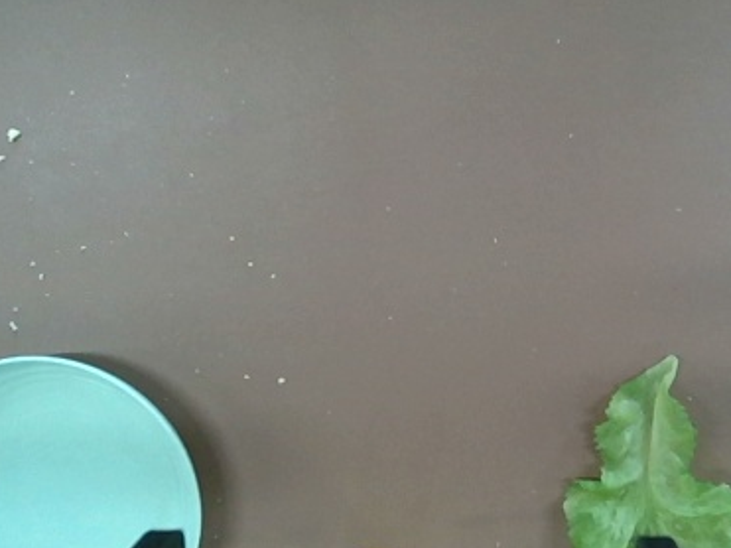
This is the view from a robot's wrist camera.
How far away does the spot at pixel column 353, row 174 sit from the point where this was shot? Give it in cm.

About 47.7 centimetres.

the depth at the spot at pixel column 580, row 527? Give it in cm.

About 46.2 centimetres.

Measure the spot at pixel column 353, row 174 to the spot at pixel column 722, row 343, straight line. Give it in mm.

About 253 millimetres.

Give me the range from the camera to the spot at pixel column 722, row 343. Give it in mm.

About 451 millimetres.

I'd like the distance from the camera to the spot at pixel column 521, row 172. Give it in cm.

About 45.9 centimetres.

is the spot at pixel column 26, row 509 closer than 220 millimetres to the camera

No.

